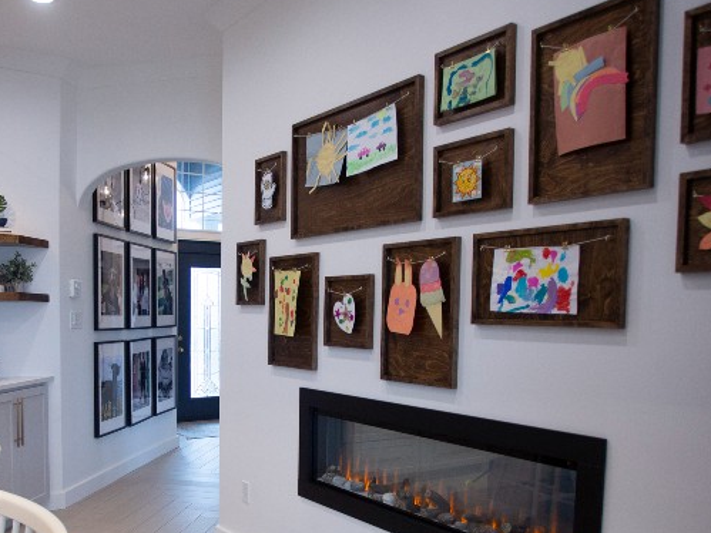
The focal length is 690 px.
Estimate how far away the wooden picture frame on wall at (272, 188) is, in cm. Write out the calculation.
Opposite edges: (271, 153), (270, 224)
Actual size ≈ 34.4 cm
Apparent size = √((271 − 270)² + (224 − 153)²) = 71 px
Distance = focal length × actual size / apparent size = 690 × 34.4 / 71 = 334.3 cm
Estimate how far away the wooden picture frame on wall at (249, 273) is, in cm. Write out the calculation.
Opposite edges: (250, 240), (250, 306)
Actual size ≈ 33.3 cm
Apparent size = 306 − 240 = 66 px
Distance = focal length × actual size / apparent size = 690 × 33.3 / 66 = 348.1 cm
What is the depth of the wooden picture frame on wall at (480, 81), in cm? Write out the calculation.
Opposite edges: (514, 24), (435, 124)
Actual size ≈ 43.0 cm
Apparent size = √((514 − 435)² + (124 − 24)²) = 127 px
Distance = focal length × actual size / apparent size = 690 × 43.0 / 127 = 233.6 cm
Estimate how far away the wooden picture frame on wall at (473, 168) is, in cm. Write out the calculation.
Opposite edges: (473, 136), (472, 214)
Actual size ≈ 26.0 cm
Apparent size = √((473 − 472)² + (214 − 136)²) = 78 px
Distance = focal length × actual size / apparent size = 690 × 26.0 / 78 = 230.0 cm
